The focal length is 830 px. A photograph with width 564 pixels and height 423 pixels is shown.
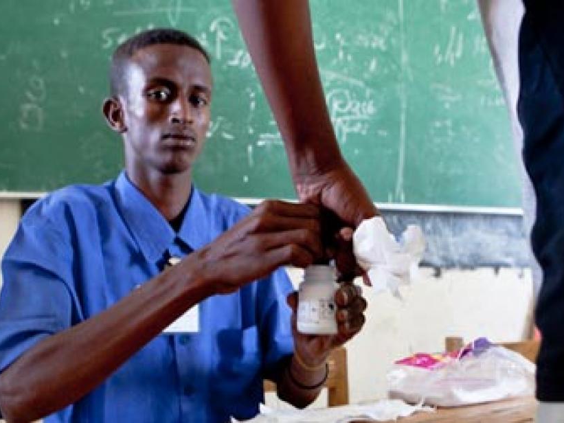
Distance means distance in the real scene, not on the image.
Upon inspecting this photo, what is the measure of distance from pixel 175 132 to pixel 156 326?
1.72ft

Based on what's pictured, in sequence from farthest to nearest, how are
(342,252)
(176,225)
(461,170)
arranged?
(461,170), (176,225), (342,252)

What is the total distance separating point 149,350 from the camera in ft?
5.24

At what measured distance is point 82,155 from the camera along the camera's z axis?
8.22 feet

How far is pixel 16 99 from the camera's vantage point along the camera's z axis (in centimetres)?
240

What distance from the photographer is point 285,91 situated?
2.45ft

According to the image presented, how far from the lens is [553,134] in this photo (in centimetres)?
47

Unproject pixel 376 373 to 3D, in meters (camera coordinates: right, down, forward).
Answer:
(0.35, 0.60, 3.06)

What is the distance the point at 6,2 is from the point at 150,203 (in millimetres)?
1025

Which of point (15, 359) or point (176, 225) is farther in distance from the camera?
point (176, 225)

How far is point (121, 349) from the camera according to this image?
4.57 feet

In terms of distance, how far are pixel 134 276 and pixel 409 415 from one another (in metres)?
0.60

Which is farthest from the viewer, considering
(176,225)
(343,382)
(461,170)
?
(461,170)

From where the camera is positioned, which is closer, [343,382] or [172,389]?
[172,389]

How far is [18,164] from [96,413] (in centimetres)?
107

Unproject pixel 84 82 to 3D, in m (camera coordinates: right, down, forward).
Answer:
(-0.60, -0.39, 2.51)

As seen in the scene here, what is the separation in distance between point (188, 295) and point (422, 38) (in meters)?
2.19

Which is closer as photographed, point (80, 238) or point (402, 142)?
point (80, 238)

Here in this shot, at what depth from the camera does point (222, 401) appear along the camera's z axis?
1665mm

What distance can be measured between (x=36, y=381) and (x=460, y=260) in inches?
85.1

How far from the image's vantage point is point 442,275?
10.6 ft

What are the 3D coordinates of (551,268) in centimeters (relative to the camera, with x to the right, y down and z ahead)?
(15, 3, 46)

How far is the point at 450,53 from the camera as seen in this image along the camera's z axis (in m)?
3.32
